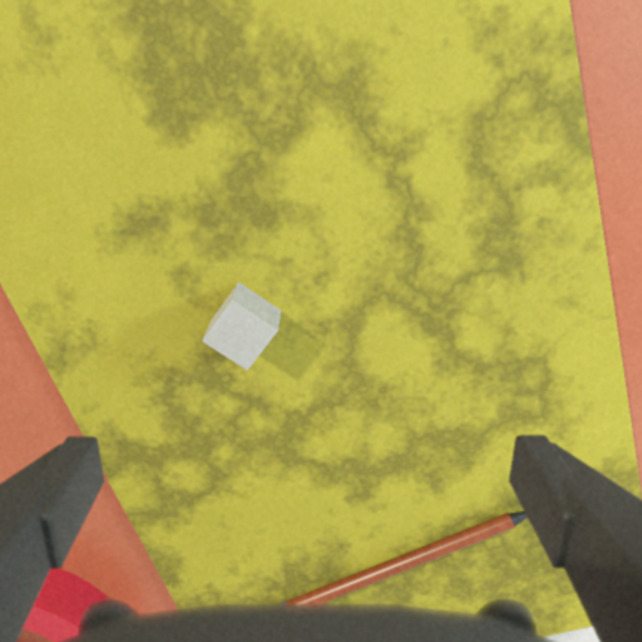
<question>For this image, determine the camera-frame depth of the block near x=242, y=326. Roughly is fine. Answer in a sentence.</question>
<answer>Along the camera's viewing axis, the block near x=242, y=326 is 0.21 m out.</answer>
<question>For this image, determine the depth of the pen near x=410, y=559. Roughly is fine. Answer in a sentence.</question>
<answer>Along the camera's viewing axis, the pen near x=410, y=559 is 0.28 m out.</answer>
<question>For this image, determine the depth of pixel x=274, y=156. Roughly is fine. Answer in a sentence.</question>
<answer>Along the camera's viewing axis, pixel x=274, y=156 is 0.21 m out.</answer>
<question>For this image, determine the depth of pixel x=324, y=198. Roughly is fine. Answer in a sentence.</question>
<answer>Along the camera's viewing axis, pixel x=324, y=198 is 0.22 m out.</answer>
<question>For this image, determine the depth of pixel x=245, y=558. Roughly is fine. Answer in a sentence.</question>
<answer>Along the camera's viewing axis, pixel x=245, y=558 is 0.28 m out.</answer>
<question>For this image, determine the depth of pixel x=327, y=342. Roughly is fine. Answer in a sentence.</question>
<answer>Along the camera's viewing axis, pixel x=327, y=342 is 0.24 m out.</answer>
